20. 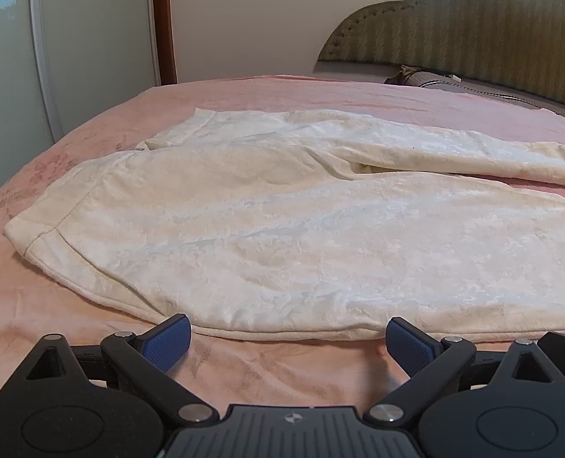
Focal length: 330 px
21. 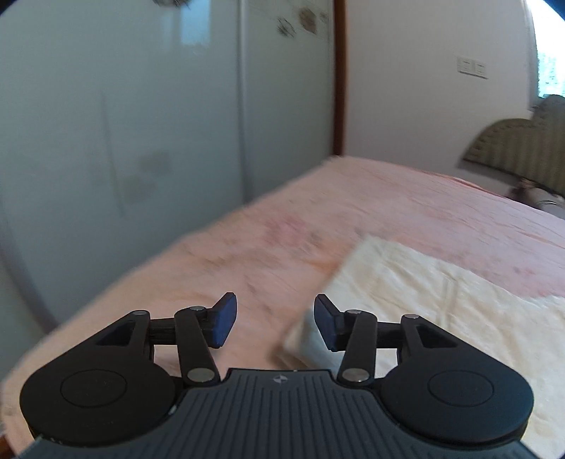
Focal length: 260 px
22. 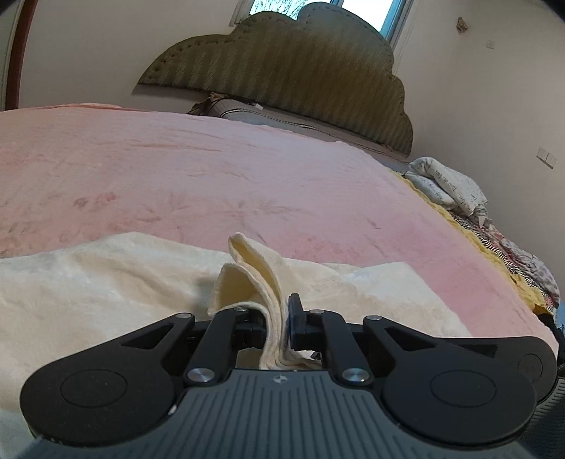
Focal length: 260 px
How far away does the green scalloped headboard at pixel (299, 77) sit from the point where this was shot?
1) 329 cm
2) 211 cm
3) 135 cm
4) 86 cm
3)
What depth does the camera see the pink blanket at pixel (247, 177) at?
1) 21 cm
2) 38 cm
2)
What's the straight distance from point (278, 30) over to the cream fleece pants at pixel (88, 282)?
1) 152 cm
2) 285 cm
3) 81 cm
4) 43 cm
1)
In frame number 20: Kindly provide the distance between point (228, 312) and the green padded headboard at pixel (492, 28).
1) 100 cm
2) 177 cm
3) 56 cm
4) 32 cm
2)
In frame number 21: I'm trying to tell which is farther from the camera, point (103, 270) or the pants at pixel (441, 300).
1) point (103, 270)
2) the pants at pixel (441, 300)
1)
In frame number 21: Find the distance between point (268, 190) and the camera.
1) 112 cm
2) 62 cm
1)
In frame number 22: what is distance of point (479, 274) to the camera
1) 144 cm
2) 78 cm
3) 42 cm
3)
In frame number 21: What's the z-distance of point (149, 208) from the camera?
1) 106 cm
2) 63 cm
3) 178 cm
2)
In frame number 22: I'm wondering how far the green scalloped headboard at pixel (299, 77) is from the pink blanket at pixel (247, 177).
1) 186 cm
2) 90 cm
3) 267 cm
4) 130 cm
4)
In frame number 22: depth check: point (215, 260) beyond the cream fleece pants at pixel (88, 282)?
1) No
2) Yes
2)
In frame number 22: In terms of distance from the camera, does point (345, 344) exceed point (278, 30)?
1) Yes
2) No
2)
